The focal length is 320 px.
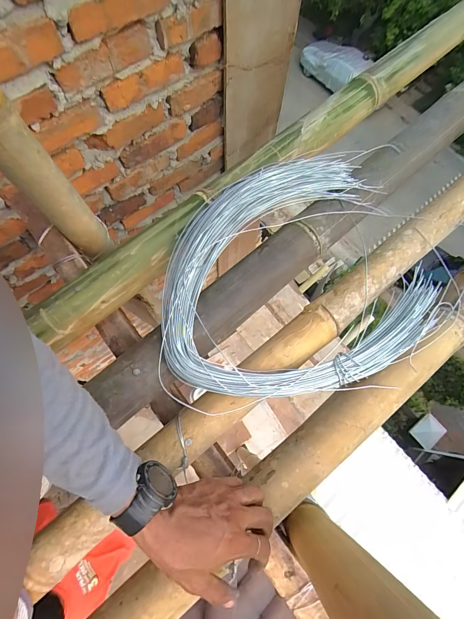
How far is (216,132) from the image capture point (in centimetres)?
97.1

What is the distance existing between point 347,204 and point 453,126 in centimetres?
29.5

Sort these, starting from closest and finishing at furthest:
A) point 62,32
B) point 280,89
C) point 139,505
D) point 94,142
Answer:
point 139,505 < point 62,32 < point 94,142 < point 280,89

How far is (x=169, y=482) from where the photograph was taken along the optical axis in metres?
0.316

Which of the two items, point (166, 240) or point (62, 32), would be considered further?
point (62, 32)

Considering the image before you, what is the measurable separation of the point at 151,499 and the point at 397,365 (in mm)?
351

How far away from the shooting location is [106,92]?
0.672 metres

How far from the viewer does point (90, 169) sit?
2.620 feet

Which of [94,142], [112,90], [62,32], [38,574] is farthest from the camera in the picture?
[94,142]

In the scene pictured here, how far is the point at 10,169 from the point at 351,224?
19.20 inches

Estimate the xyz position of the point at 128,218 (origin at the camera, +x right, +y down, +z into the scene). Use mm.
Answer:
(-327, -288, 1012)

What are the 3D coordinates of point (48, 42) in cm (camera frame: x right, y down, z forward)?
(-31.7, -46.2, 55.5)

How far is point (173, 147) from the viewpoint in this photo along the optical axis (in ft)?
2.947

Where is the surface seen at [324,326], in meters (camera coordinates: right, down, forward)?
(0.133, 0.025, 0.460)

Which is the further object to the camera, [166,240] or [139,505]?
[166,240]

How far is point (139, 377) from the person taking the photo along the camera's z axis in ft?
1.357

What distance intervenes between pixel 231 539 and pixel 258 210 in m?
0.411

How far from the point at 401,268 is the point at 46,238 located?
0.587m

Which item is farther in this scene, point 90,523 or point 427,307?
point 427,307

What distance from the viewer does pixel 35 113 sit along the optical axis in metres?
0.613

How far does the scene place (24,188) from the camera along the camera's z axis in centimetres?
42.9

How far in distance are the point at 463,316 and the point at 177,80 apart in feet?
2.529

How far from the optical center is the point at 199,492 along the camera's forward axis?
1.113 ft
